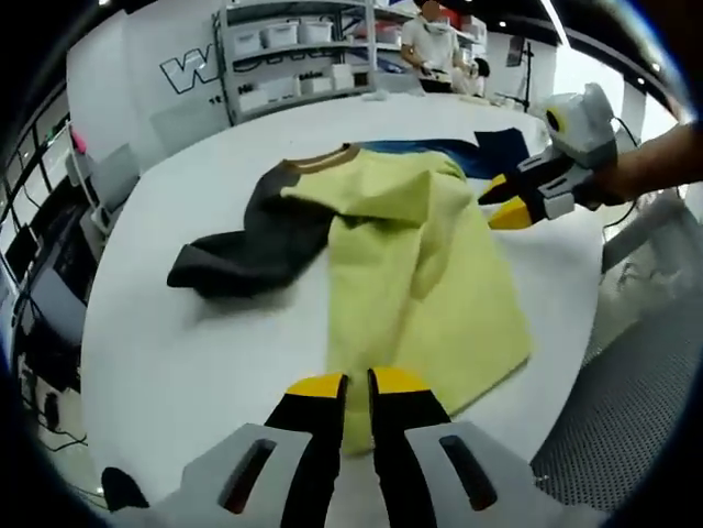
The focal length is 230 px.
Prompt: Camera-to-white table seen at <187, 352> range? Use inches. A rough figure will do. Digits only.
Response: 6

Prompt: Camera-to-surface at <226, 102> range? Use inches. A rough figure will do. Digits only.
Response: 69

Prompt: Camera-to-dark grey sleeve seen at <259, 246> range? Use inches. A rough figure will do. Digits only.
Response: 8

Prompt: Camera-to-brown collar seen at <323, 160> range? Use inches. A rough figure will do. Digits only.
Response: 14

